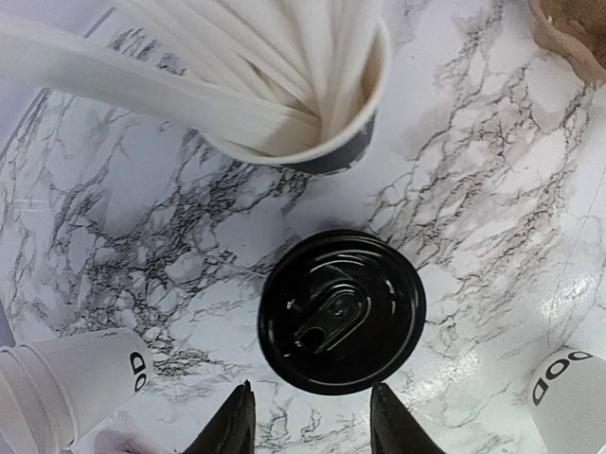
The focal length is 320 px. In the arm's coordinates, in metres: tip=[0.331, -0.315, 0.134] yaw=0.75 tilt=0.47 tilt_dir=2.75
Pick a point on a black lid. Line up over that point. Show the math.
Black lid: at (342, 312)
Going straight down, the gripper lands at: (344, 325)
Error right in the picture ≈ -0.001 m
Error up in the picture ≈ 0.006 m
Picture right, in the arm's axes = (cos(yaw), sin(yaw)) = (cos(0.75), sin(0.75)) = (0.732, 0.682)
Picture up, in the arm's axes = (-sin(yaw), cos(yaw)) = (-0.682, 0.732)
Move = error right × picture right + error up × picture up = -0.001 × (0.732, 0.682) + 0.006 × (-0.682, 0.732) = (-0.005, 0.004) m
Target = tip + move = (0.331, -0.315) + (-0.005, 0.004) = (0.326, -0.311) m
Length of the move = √((-0.005)² + 0.004²) = 0.006 m
Lined up before moving (within 0.02 m)? 0.006 < 0.02, so yes
